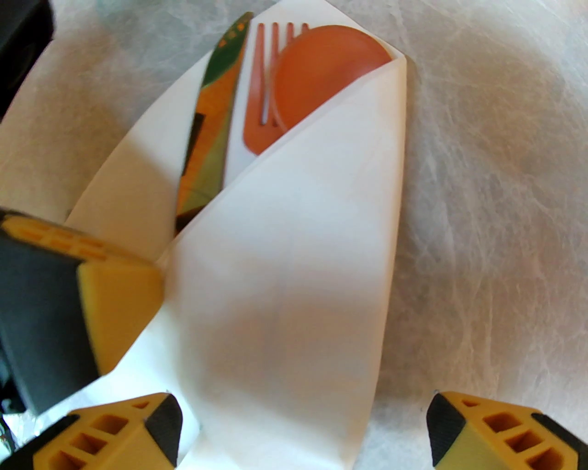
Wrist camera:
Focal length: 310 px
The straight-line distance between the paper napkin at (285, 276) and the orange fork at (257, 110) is 5.7 cm.
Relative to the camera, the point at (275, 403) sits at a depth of 9.8 cm.
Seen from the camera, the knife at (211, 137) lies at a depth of 9.9 cm.
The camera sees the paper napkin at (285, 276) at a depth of 9.5 cm.
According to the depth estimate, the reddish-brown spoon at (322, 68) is 9.0 cm from the camera.
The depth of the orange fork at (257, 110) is 9.7 cm.
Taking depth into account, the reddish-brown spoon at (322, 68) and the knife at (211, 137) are 4.5 cm apart.
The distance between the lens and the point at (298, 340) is 9.6 cm.
